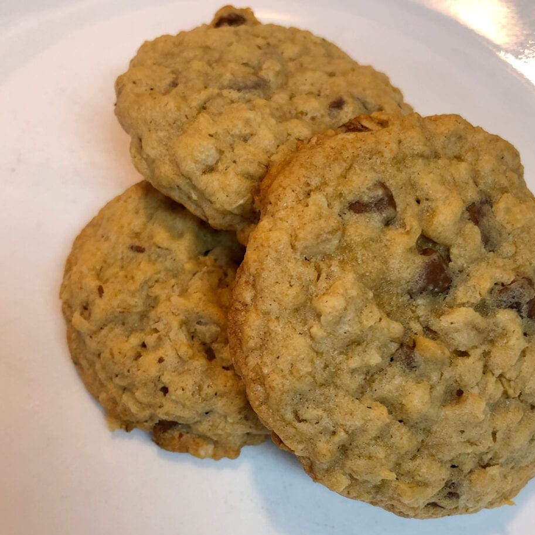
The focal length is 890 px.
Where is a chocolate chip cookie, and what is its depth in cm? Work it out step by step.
Location: (409, 317)
Edge pixels: (365, 116), (452, 513)
Apparent size = √((452 - 365)² + (513 - 116)²) = 406 px
Actual size ≈ 7.6 cm
Depth = focal length × actual size / apparent size = 890 × 7.6 / 406 = 16.7 cm
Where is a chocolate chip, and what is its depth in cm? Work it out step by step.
Location: (484, 221)
Edge pixels: (477, 200), (493, 250)
Apparent size = √((493 - 477)² + (250 - 200)²) = 52 px
Actual size ≈ 1.0 cm
Depth = focal length × actual size / apparent size = 890 × 1.0 / 52 = 17.1 cm
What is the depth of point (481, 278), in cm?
16.9
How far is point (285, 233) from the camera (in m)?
0.16
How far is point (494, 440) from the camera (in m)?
0.17
